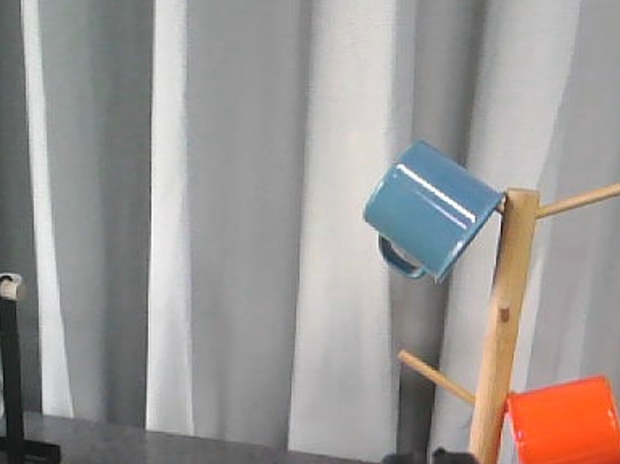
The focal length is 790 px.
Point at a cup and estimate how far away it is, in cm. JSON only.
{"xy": [425, 210], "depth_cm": 47.9}
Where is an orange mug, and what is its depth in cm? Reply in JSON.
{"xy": [569, 434], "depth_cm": 51.1}
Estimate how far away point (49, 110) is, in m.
0.66
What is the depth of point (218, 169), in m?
0.67
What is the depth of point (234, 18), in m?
0.64
